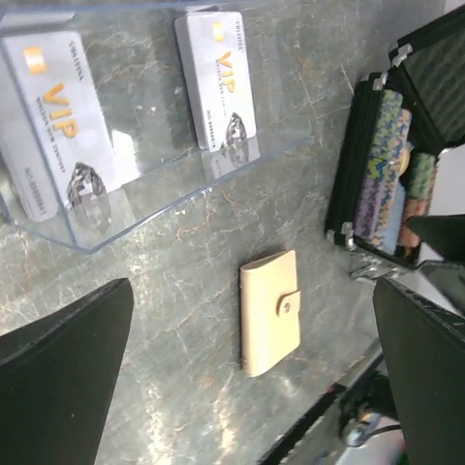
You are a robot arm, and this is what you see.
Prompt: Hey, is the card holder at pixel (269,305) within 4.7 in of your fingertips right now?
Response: Nope.

